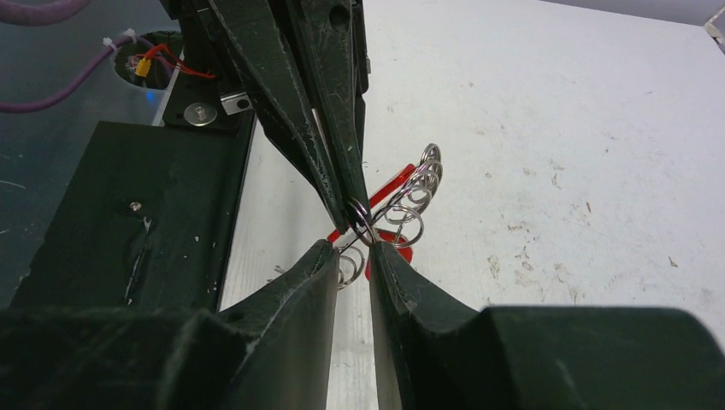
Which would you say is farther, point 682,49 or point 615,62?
point 682,49

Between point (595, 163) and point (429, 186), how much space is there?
1.133 ft

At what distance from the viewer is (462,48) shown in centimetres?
49.4

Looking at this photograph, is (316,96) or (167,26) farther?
(167,26)

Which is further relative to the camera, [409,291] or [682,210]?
[682,210]

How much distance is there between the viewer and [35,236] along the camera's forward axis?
0.278m

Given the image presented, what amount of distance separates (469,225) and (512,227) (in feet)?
0.144

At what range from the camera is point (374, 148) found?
37.9cm

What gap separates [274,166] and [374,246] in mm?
237

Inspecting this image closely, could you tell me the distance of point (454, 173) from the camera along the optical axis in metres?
0.379

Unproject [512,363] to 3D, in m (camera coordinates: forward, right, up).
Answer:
(0.031, 0.013, -0.014)

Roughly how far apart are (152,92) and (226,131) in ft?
0.301

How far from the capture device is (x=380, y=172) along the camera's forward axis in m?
0.364

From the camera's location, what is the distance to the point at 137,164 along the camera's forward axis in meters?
0.323

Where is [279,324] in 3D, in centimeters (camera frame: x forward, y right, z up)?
(6.6, -1.4, -2.1)

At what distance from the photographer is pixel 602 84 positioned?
50.4 cm

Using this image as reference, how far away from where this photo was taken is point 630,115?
476 mm

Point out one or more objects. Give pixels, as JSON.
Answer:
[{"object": "red sleeve", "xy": [389, 184]}]
